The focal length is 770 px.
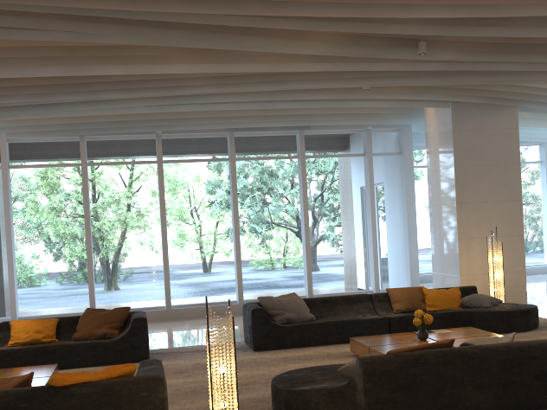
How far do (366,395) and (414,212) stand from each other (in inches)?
393

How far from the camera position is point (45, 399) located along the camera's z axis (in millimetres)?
5397

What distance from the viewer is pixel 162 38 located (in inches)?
296

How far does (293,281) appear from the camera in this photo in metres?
15.2

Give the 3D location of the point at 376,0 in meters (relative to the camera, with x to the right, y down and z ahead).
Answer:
(0.92, -1.83, 6.91)

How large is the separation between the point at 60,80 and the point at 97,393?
587 cm

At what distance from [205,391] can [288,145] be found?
27.0 ft

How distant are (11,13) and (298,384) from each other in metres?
4.04

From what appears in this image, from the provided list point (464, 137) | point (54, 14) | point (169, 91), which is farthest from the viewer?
point (464, 137)

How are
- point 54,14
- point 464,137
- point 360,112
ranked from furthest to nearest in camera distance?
point 360,112 → point 464,137 → point 54,14

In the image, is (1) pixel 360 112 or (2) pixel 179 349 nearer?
(2) pixel 179 349

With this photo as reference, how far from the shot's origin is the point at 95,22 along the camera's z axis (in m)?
7.18

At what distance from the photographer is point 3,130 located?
1404 cm

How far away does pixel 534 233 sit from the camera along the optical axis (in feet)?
66.7

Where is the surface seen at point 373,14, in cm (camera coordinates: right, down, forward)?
(92, -174, 708)

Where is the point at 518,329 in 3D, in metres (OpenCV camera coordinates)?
(3.33, 1.69, 10.20)

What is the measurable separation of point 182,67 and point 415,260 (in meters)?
7.88

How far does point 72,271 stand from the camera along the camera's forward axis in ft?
47.4

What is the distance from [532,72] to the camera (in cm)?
1060

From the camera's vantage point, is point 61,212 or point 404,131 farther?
point 404,131

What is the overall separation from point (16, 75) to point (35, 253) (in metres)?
6.04

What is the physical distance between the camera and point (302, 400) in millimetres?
6063

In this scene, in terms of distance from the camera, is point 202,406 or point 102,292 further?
point 102,292
